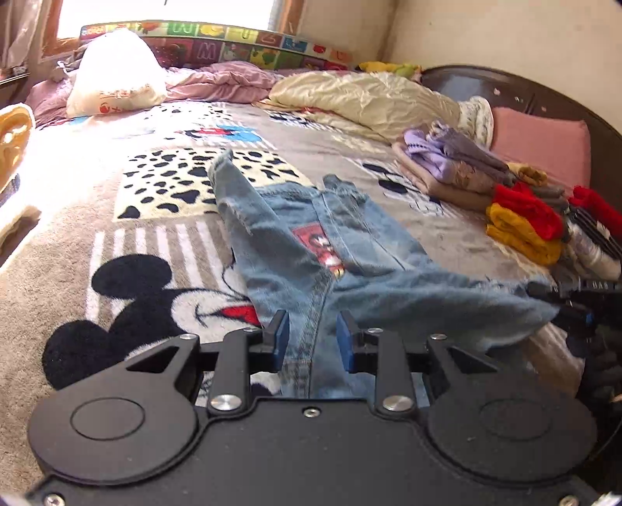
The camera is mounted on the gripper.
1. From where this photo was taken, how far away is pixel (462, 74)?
I'd estimate 123.7 centimetres.
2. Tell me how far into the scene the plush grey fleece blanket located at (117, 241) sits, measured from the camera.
Approximately 24.9 centimetres.
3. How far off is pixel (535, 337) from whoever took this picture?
It's 28.1 centimetres away.
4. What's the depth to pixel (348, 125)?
Looks like 99.0 centimetres.
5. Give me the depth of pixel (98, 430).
I'd estimate 4.1 centimetres.
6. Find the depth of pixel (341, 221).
Estimated at 35.0 centimetres.
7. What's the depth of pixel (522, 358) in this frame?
The camera is 24.3 centimetres from pixel (522, 358).
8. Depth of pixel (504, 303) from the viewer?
It's 19.6 centimetres away.
